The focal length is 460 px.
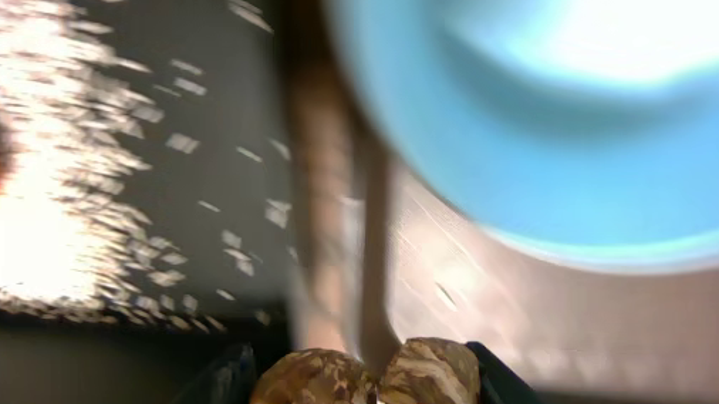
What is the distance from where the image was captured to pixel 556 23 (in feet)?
0.412

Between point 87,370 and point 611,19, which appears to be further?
point 87,370

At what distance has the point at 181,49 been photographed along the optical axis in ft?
0.459

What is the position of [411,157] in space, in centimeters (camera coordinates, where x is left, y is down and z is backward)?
(-1.6, -1.4, -14.8)

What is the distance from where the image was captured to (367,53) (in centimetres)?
13.5

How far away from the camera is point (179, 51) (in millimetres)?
140

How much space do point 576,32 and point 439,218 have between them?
68 millimetres

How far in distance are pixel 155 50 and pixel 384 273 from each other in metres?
0.106

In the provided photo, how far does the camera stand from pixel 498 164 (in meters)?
0.145

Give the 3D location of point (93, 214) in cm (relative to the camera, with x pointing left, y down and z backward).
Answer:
(9.9, 0.4, -17.1)

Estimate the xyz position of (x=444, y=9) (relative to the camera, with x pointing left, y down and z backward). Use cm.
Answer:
(-2.3, -5.3, -12.7)

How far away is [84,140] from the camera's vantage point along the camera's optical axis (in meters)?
0.157

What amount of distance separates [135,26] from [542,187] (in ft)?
0.443

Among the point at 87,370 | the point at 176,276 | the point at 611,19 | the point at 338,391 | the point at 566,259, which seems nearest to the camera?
the point at 338,391

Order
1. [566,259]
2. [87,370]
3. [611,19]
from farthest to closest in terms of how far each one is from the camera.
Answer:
[87,370] > [566,259] > [611,19]

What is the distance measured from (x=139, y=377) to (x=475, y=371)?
0.182 metres

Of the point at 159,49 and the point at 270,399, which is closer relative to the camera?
the point at 270,399

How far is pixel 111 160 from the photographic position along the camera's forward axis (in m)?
0.160

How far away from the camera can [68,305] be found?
19.3 centimetres

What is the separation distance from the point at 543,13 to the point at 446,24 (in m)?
0.026

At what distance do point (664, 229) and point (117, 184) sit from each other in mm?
188

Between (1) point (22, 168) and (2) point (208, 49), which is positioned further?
(1) point (22, 168)

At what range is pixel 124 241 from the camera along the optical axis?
0.574ft
